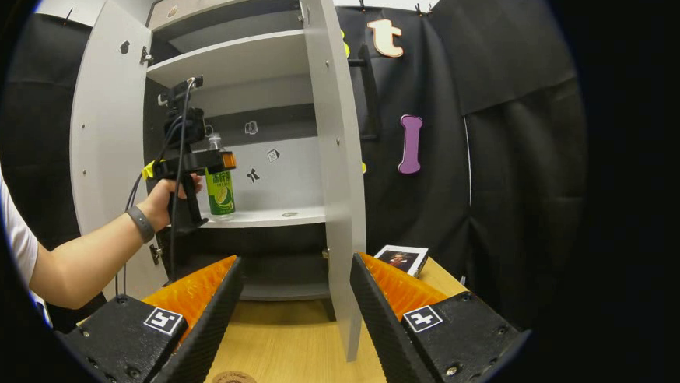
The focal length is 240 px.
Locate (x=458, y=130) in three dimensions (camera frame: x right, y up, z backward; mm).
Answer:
(612, 321, -1014)

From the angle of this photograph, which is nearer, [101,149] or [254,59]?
[101,149]

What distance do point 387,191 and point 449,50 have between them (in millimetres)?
916

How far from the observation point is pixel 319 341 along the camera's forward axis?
1.408ft

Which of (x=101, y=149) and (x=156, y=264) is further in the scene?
(x=156, y=264)

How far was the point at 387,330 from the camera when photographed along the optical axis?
0.08 meters

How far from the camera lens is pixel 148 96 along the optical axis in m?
0.44

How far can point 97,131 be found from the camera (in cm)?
26.2

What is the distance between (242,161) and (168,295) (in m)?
0.74

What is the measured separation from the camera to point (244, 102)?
710 millimetres

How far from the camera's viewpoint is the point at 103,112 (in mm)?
268

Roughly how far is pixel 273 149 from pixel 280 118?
0.394 feet

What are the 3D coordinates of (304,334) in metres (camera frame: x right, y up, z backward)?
(-0.059, -0.391, -0.456)

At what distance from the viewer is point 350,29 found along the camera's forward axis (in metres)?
0.85

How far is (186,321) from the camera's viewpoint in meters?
0.07

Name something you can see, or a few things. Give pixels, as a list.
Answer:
- wooden table (290, 353)
- bottle (219, 190)

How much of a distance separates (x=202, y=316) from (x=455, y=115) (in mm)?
1226

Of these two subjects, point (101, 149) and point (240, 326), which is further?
point (240, 326)
